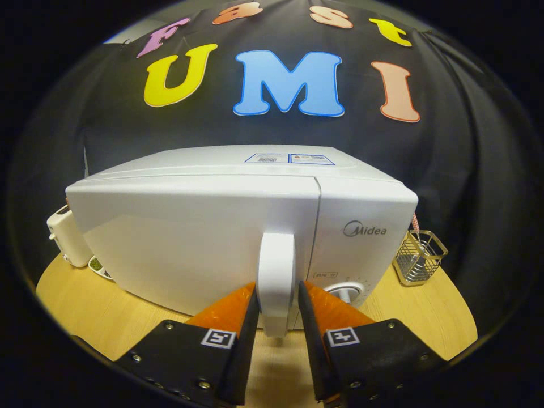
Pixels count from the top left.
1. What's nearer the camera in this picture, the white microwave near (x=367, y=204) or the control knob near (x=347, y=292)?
white microwave
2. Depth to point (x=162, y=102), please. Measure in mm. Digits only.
486
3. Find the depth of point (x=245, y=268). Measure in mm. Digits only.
127
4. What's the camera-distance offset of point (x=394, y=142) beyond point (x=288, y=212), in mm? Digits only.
358
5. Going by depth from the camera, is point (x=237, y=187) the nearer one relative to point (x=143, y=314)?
Yes.
